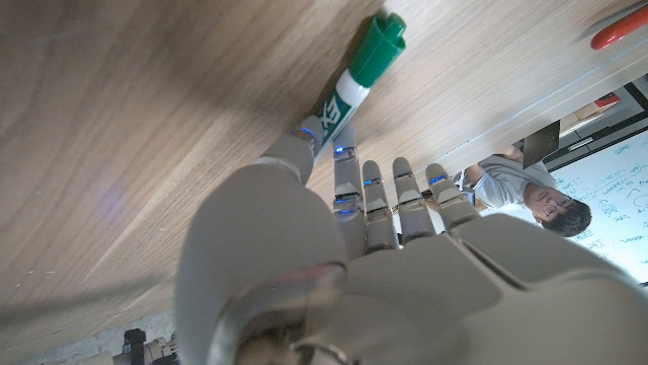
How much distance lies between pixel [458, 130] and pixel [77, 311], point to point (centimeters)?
59.1 centimeters
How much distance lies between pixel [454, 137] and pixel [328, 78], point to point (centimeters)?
25.4 centimeters
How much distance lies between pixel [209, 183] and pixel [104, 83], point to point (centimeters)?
9.0 centimeters
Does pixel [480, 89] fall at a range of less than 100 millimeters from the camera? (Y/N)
N
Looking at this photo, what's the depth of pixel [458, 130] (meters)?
0.289 meters
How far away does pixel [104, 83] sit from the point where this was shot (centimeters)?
8.2 centimeters
